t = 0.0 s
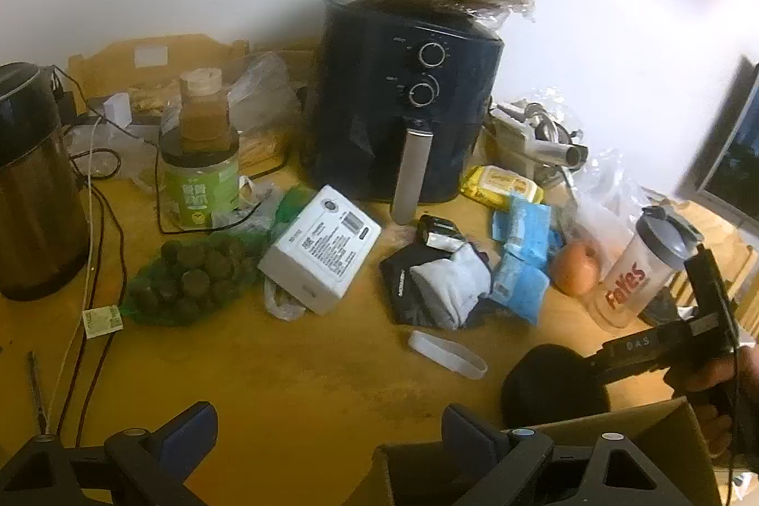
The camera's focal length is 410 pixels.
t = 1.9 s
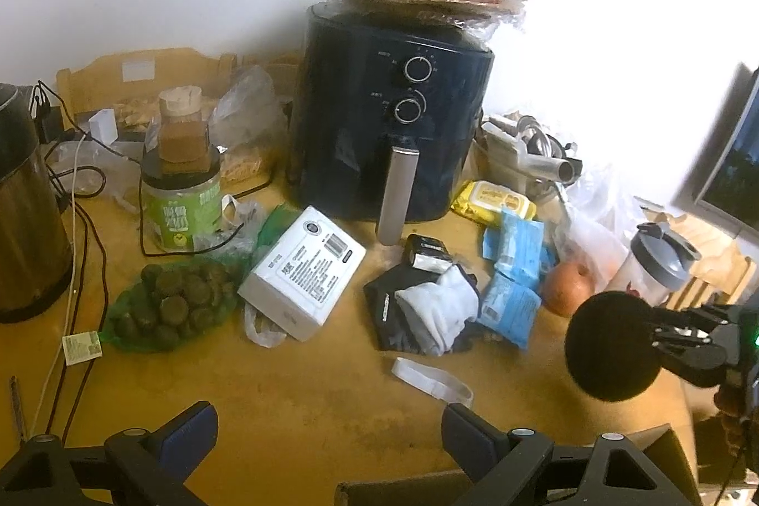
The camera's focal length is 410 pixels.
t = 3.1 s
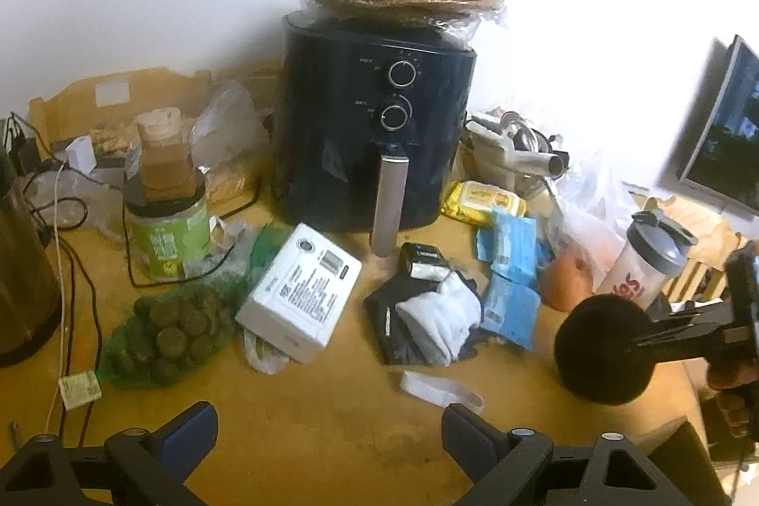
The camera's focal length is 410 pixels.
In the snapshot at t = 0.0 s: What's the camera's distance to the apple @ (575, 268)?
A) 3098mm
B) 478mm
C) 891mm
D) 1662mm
B
